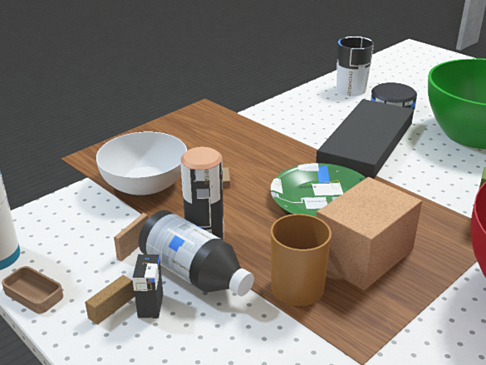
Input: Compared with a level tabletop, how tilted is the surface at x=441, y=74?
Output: Approximately 82 degrees.
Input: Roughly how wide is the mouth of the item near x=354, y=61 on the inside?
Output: Approximately 6 centimetres.
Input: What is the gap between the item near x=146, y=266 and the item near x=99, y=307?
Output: Approximately 1 centimetre.
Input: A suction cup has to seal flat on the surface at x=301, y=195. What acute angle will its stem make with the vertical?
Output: Approximately 0 degrees.
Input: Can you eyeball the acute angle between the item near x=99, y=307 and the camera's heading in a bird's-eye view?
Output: Approximately 38 degrees.
